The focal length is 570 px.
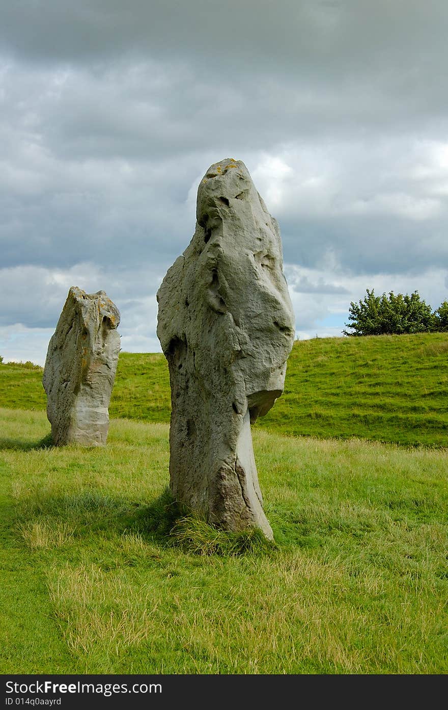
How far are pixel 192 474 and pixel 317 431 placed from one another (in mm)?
17173

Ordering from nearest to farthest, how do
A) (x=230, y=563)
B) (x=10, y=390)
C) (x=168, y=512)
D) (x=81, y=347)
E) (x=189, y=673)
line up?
1. (x=189, y=673)
2. (x=230, y=563)
3. (x=168, y=512)
4. (x=81, y=347)
5. (x=10, y=390)

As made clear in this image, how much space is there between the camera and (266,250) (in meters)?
8.43

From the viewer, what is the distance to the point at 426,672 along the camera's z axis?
5.05 m

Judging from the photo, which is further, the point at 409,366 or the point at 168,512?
the point at 409,366

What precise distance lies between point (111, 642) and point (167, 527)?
11.2 ft

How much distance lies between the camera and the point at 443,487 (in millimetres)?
12125

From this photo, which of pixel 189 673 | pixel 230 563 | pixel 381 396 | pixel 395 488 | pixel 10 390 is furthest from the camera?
pixel 10 390

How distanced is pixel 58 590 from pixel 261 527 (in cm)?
291

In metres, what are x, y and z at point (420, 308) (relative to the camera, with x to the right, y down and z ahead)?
(20.83, -4.90, 60.09)

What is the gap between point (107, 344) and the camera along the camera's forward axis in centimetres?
1792

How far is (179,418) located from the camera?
32.1 feet

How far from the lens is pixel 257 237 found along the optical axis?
8.34m

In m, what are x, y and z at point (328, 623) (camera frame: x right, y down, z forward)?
(1.07, 2.75, 5.81)

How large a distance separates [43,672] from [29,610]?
56.0 inches

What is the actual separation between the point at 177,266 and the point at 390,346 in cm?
2867

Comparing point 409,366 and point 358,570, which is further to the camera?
point 409,366

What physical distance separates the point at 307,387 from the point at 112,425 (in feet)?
44.3

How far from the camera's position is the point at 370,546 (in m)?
8.41

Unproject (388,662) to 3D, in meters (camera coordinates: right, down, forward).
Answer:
(1.51, 2.81, 5.19)

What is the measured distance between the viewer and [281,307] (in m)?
8.08

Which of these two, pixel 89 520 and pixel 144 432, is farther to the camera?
pixel 144 432

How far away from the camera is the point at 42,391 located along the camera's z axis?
136 feet
